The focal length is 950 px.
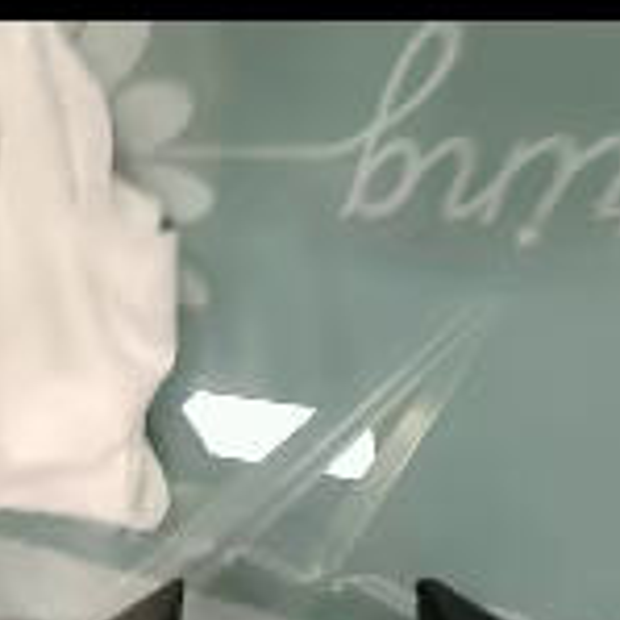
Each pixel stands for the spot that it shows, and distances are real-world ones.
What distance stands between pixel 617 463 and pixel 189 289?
0.372 feet

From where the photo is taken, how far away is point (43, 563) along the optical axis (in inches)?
13.57

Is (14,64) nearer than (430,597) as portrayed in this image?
No

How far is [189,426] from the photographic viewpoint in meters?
0.270

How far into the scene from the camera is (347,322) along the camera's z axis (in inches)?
8.87

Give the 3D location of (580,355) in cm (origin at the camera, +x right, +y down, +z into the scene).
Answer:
(5.6, 1.0, 19.8)

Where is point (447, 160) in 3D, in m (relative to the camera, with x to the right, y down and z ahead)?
(0.027, -0.030, 0.196)

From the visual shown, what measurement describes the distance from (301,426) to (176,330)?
4.3 centimetres

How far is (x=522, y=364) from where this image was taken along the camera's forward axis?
8.09 inches

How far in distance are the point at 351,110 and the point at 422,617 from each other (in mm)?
104

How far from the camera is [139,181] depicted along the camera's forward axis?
0.241m

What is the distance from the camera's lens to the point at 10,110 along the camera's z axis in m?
0.249

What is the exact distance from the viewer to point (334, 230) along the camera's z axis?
0.217 metres

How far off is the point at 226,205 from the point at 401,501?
0.085m

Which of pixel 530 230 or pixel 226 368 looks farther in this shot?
pixel 226 368

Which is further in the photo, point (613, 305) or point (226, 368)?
point (226, 368)

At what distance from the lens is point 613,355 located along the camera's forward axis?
19.4cm

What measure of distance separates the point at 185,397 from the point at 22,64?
3.72 inches

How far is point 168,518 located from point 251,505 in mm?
37

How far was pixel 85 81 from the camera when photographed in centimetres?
23.3

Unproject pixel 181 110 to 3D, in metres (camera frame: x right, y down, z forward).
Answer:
(-0.030, -0.045, 0.225)
